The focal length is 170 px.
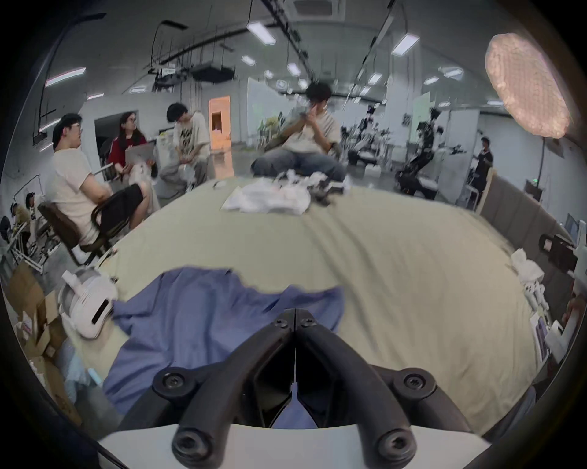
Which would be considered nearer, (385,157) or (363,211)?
(363,211)

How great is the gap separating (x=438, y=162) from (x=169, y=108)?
4411 mm

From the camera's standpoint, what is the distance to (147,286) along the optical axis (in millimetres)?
300

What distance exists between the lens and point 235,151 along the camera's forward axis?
17.373 ft

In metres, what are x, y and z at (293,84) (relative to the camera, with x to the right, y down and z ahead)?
(-0.011, -6.188, 5.357)

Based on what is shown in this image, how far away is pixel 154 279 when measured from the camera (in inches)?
12.57

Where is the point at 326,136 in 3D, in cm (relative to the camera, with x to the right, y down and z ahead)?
(27.8, -83.5, 130.9)

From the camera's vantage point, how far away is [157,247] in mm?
437

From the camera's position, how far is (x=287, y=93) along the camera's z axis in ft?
18.366

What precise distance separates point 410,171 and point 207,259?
2904 mm

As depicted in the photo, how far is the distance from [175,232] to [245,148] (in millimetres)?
6224

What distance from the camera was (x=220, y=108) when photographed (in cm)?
528.9

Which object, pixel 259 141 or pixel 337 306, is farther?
pixel 259 141

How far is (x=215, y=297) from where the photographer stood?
30.0cm

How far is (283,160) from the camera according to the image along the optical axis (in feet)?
3.734

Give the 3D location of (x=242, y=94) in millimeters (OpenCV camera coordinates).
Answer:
(-1951, -5318, 4955)

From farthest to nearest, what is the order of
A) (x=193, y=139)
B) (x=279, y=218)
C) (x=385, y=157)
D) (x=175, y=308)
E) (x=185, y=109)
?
1. (x=385, y=157)
2. (x=193, y=139)
3. (x=185, y=109)
4. (x=279, y=218)
5. (x=175, y=308)

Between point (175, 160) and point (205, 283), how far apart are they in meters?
2.024

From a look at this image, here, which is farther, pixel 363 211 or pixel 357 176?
pixel 357 176

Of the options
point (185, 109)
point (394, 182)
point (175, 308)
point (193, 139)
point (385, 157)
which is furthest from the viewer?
point (385, 157)

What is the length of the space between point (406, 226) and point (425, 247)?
0.438 feet

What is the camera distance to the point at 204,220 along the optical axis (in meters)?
0.575

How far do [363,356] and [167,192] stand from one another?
2.451 metres
